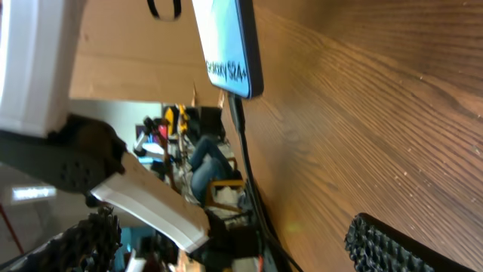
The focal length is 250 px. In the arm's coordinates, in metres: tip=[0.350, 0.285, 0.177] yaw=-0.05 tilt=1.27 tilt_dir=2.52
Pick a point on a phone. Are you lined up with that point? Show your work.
Phone: at (225, 16)
Spot straight below the gripper: right of the picture
Error right in the picture ≈ -0.012 m
Error up in the picture ≈ 0.093 m
Picture right, in the arm's axes = (cos(yaw), sin(yaw)) = (cos(-0.05), sin(-0.05)) = (0.999, -0.050)
Picture up, in the arm's axes = (-sin(yaw), cos(yaw)) = (0.050, 0.999)
Move = error right · picture right + error up · picture up = -0.012 · (0.999, -0.050) + 0.093 · (0.050, 0.999) = (-0.007, 0.094) m
Goal = tip + move = (0.350, 0.285) + (-0.007, 0.094) = (0.343, 0.379) m
Distance to move = √((-0.007)² + 0.094²) = 0.094 m
Lined up (within 0.02 m)? 0.094 ≥ 0.02, so no
